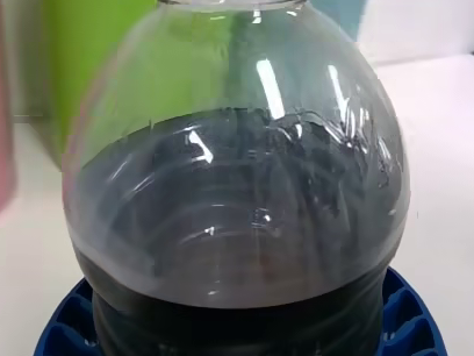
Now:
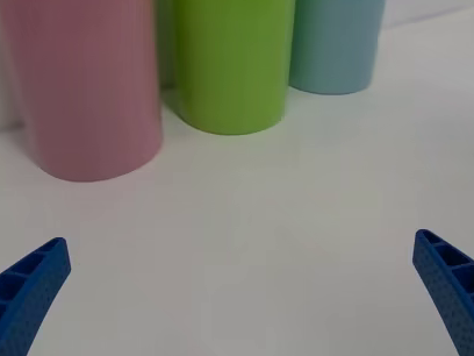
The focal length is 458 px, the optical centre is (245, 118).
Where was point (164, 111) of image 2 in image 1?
[36, 150]
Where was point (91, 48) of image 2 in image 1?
out of view
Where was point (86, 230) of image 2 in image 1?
out of view
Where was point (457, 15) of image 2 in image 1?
[441, 62]
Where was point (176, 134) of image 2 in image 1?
[37, 188]
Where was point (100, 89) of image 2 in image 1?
out of view
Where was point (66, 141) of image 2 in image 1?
out of view
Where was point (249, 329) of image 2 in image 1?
out of view
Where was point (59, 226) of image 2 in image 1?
out of view
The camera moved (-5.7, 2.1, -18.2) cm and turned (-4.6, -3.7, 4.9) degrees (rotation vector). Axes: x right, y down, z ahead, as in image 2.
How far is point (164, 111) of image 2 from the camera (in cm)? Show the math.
In image 1: (36, 150)
Lens distortion: small
With the camera's turn undone = (36, 150) rotated by (4.6, 3.7, -4.9) degrees = (73, 129)
Disparity in x = 73 - 164 = -91 px
Pixels from centre = 73 - 245 = -172 px
Depth = (focal length * move right - pixels from centre * move ahead) / disparity = (458 * (-5.7) - (-172) * (-18.2)) / (-91) = (-2610.6 - 3130.4) / (-91) = -5741 / (-91) = 63.1 cm
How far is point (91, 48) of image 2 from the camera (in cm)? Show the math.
In image 1: out of view, so can't triangulate
Depth by eye ~ 42.0 cm
